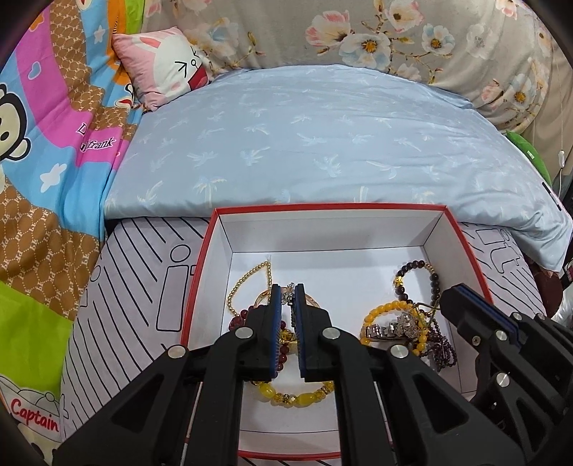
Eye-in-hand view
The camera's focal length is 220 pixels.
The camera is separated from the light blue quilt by 33.7 centimeters.
